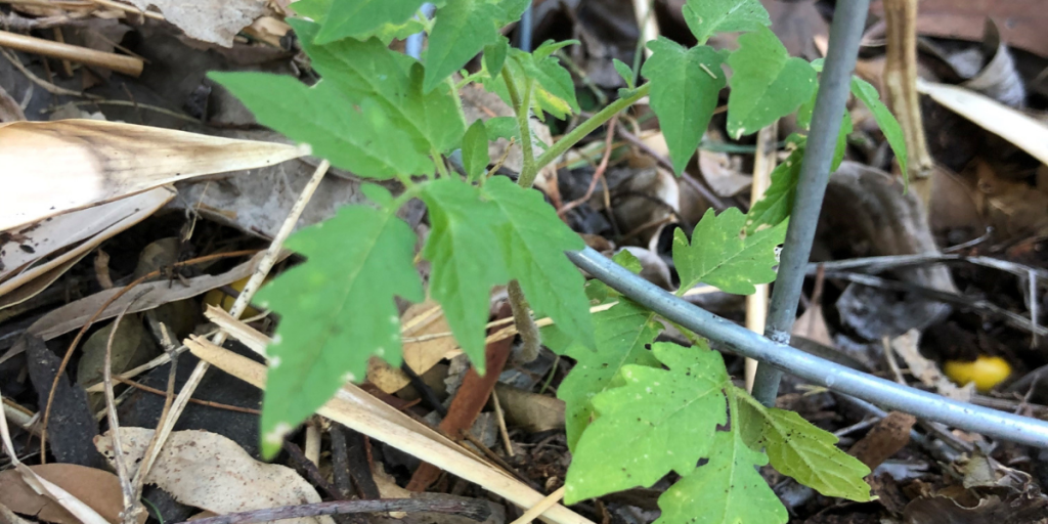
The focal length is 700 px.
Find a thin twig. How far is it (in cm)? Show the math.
Pixel: (238, 311)
Endpoints: (147, 472), (323, 161)
Size in the image = √((323 − 147)² + (472 − 161)²) = 357 px
Physical size ≈ 8.7 cm
Depth = focal length × physical size ÷ size in the image = 700 × 8.7 ÷ 357 = 17.1 cm
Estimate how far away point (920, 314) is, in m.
0.23
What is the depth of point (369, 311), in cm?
9.9
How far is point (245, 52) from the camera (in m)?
0.21
